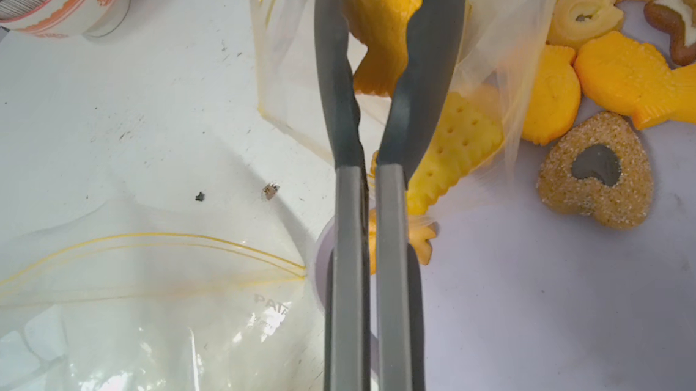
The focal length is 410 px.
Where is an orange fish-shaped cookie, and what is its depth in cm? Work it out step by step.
Pixel: (630, 82)
Opposite edges: (633, 123), (658, 50)
Apparent size = sqrt((658 - 633)^2 + (123 - 50)^2) = 77 px
True size: about 3.4 cm
Distance = focal length * true size / apparent size = 410 * 3.4 / 77 = 18.1 cm
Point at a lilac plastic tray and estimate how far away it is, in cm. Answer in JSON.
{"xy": [671, 372], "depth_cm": 16.9}
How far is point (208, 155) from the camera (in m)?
0.271
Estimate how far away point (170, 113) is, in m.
0.291
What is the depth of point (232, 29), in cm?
29.6
